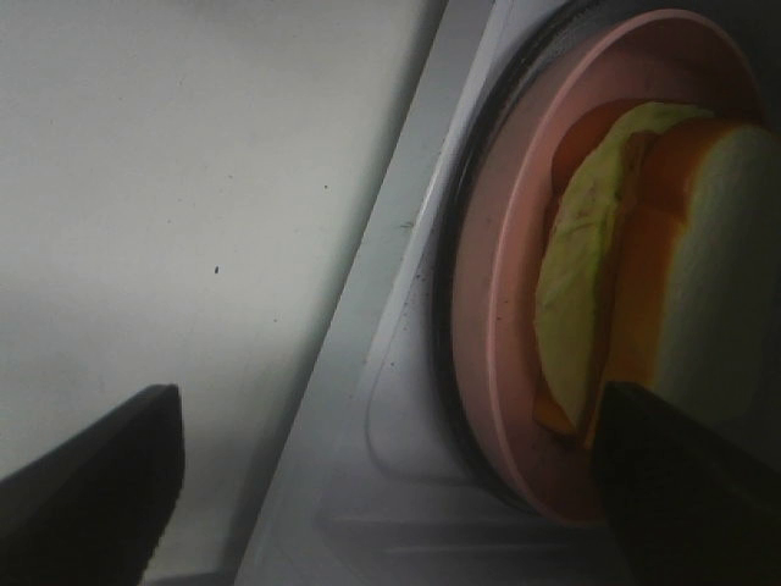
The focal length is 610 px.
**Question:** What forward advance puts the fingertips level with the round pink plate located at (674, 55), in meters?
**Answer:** Roughly 0.163 m.

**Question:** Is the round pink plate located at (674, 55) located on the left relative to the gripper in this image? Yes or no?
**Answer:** No

